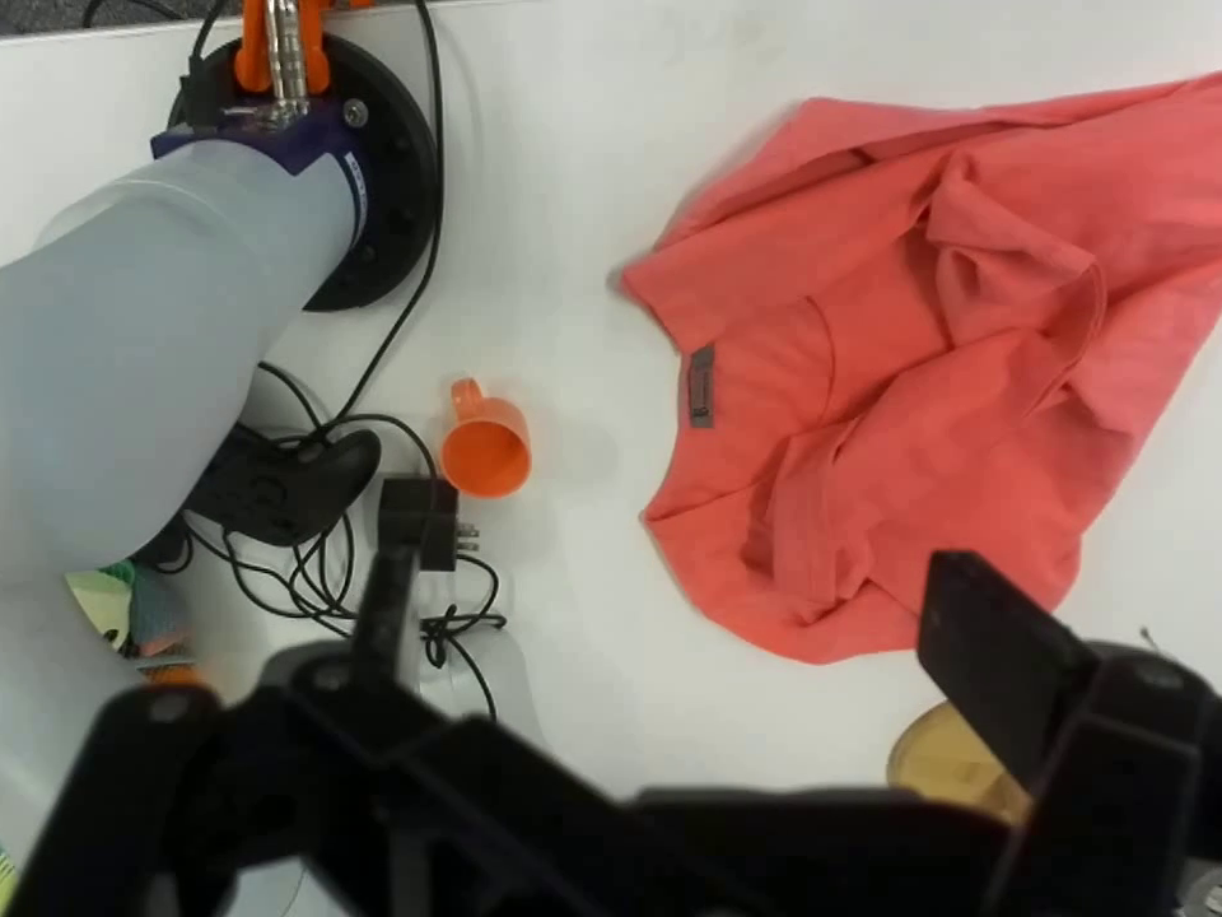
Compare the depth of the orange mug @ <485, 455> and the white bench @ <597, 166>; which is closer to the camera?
Measured from the camera, the closer of the orange mug @ <485, 455> and the white bench @ <597, 166> is the white bench.

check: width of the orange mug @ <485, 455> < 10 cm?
yes

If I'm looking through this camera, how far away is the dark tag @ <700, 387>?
The range from the camera to the dark tag @ <700, 387> is 57.8 cm.

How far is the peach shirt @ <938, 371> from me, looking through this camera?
The image puts the peach shirt @ <938, 371> at a depth of 52.6 cm.

